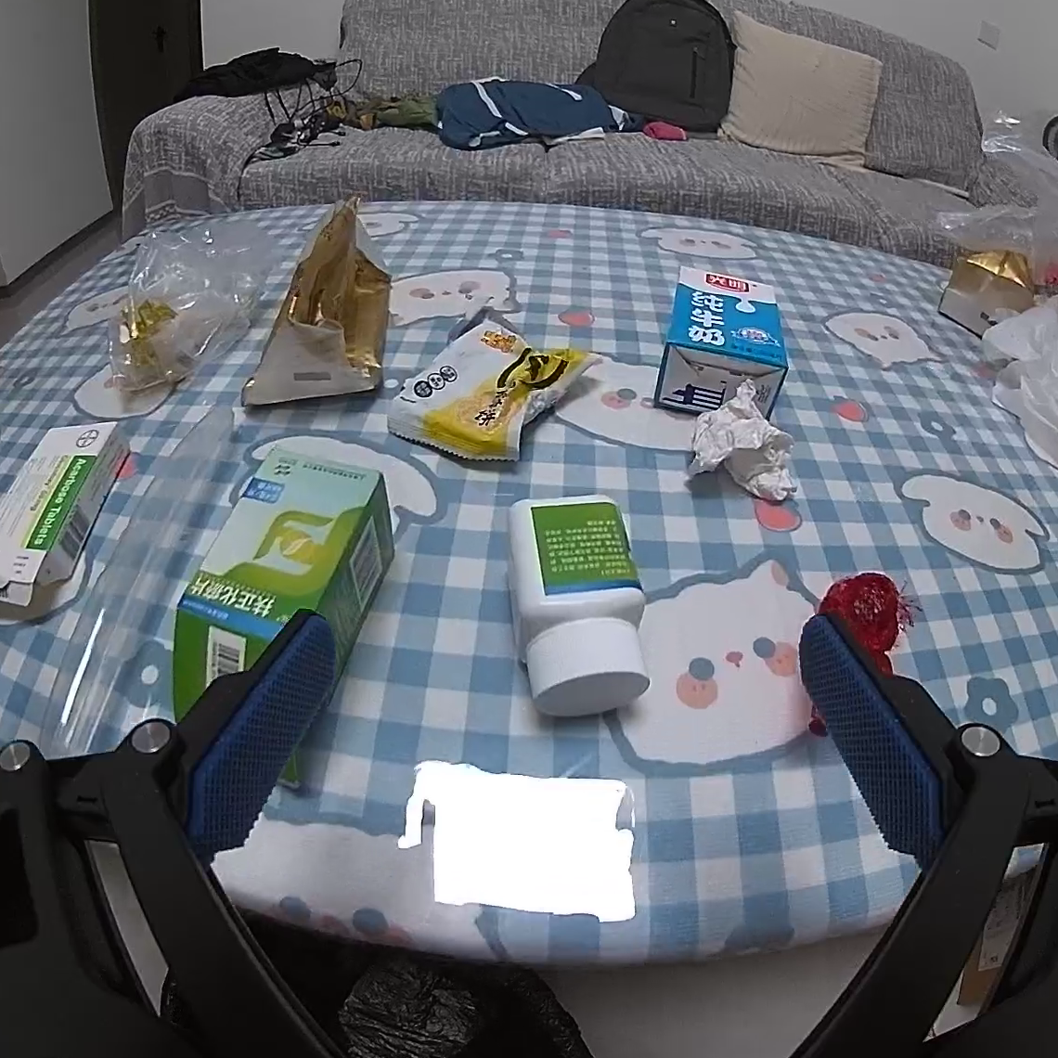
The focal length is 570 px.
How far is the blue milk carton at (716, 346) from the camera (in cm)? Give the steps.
True size: about 6.6 cm
Endpoints: (664, 335), (788, 361)
Size in pixels = sqrt((788 - 664)^2 + (361 - 335)^2) = 127 px
Distance = focal length * true size / size in pixels = 570 * 6.6 / 127 = 29.6 cm
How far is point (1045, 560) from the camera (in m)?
0.241
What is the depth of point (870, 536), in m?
0.251
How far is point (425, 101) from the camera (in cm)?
114.6
